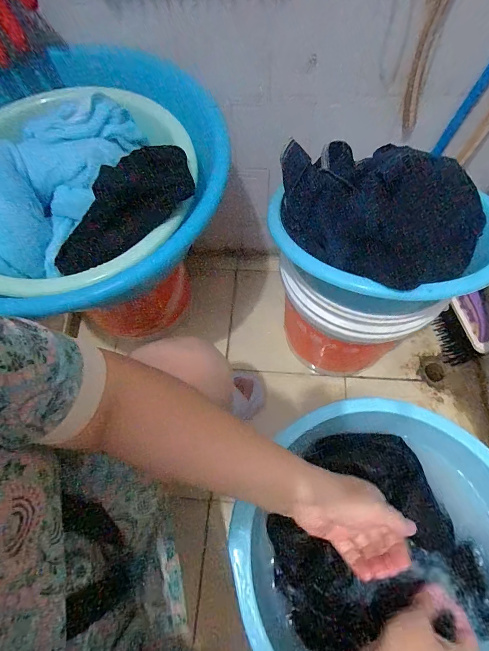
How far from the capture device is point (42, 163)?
1.528 feet

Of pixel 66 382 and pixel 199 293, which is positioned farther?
pixel 199 293

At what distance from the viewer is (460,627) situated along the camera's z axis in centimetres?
33.8

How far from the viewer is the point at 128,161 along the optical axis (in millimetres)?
447

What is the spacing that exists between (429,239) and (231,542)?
0.499 meters

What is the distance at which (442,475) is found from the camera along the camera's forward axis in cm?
46.0

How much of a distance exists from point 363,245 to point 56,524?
0.529 metres

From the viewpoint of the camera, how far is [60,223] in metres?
0.476

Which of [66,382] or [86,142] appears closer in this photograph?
[66,382]

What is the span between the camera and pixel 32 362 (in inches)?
10.08

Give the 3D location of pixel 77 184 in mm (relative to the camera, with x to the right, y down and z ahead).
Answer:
(-224, -189, 461)

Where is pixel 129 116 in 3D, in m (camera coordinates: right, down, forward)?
(-0.170, -0.309, 0.507)

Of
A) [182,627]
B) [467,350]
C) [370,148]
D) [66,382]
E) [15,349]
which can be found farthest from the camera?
[467,350]

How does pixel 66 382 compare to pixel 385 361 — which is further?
pixel 385 361

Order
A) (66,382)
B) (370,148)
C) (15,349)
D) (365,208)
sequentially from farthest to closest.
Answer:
(370,148) → (365,208) → (66,382) → (15,349)

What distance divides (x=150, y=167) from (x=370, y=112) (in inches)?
17.03

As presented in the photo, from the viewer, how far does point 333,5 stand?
505 millimetres

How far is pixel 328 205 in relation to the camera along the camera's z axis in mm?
524

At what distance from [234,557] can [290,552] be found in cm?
9.5

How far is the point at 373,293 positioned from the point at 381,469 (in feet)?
0.844

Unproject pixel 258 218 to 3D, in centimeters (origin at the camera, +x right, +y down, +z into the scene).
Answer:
(3.7, -27.2, 87.2)

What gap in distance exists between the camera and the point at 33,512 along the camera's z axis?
0.890 ft

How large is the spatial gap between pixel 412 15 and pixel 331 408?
566 mm
